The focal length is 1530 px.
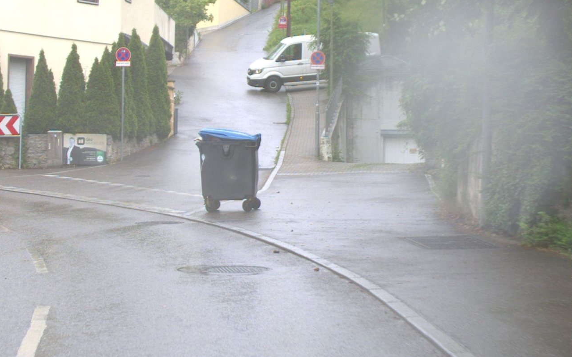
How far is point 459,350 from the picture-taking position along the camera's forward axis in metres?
10.9

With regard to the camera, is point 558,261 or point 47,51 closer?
point 558,261

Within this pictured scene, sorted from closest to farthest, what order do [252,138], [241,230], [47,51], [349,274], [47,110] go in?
[349,274] < [241,230] < [252,138] < [47,110] < [47,51]

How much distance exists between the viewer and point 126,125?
138 feet

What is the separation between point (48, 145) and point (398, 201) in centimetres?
1660

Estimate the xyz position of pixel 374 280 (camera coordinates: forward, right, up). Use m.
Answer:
(15.42, 0.88, -1.01)

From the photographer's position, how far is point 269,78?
6666 centimetres

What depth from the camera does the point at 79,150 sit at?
41934 mm

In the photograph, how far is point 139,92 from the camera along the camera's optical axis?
43.2m

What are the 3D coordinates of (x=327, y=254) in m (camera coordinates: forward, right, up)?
(18.16, 0.49, -0.89)

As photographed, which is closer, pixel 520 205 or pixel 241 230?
pixel 520 205

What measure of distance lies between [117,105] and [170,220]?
18.0 meters

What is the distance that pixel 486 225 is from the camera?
2185 centimetres

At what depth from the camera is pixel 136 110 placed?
1672 inches

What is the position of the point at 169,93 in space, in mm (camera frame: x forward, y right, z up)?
(46258, -3504, 2549)

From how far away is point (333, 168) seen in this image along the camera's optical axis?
3958 cm

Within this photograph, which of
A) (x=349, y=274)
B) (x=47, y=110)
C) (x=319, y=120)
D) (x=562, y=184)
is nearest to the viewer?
(x=349, y=274)

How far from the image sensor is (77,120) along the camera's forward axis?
4196 cm

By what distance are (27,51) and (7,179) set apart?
27.7 ft

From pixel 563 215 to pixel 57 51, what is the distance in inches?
1007

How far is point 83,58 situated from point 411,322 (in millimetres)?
35451

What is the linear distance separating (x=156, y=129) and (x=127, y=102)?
7.18 feet
